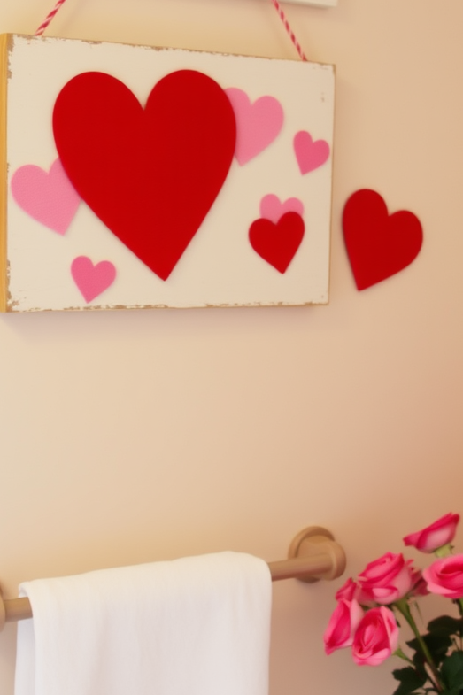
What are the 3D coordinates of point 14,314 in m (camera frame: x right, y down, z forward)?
(-0.21, -0.03, 1.04)

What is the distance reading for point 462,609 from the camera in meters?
1.23

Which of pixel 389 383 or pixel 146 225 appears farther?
pixel 389 383

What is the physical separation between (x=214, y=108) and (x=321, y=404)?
0.36m

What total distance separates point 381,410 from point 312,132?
1.11ft

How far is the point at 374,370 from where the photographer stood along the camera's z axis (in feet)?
4.20

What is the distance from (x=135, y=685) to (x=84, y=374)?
31 cm

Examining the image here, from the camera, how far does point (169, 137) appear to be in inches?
42.6

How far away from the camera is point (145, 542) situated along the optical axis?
1.13 meters

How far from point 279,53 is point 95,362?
1.29 ft

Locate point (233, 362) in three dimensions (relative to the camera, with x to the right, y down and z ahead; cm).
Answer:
(0, 2, 118)

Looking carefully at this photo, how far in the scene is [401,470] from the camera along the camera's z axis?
4.30 ft

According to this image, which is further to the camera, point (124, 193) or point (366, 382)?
point (366, 382)

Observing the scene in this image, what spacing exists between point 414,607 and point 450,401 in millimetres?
266

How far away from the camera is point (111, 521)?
1.11 metres

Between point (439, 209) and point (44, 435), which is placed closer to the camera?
point (44, 435)

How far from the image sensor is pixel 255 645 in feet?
3.45

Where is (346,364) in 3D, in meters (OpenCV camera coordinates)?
(0.13, 0.02, 1.26)

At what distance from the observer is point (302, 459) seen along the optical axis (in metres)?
1.23

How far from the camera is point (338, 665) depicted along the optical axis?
128 centimetres

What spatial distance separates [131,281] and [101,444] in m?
0.17
